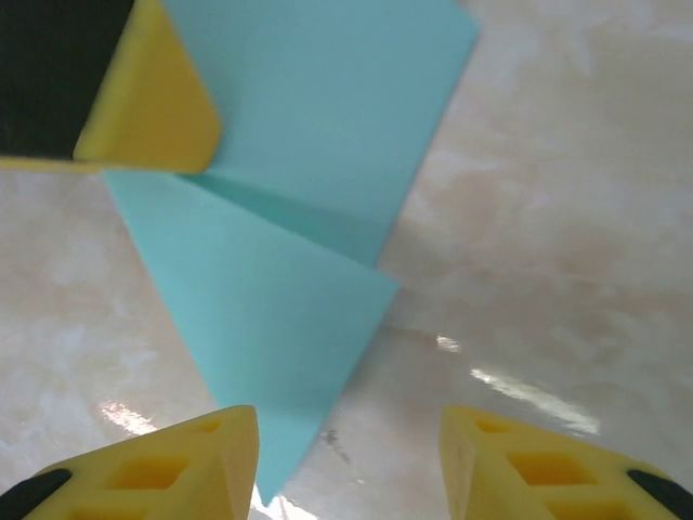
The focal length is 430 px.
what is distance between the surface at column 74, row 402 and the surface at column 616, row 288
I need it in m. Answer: Approx. 0.200 m
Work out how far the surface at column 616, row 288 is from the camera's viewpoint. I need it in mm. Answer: Approx. 144 mm
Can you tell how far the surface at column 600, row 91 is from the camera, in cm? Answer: Approx. 15.1 cm
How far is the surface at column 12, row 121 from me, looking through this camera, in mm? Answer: Approx. 60 mm
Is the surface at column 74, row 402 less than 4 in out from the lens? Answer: No
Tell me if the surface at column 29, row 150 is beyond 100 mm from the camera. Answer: No
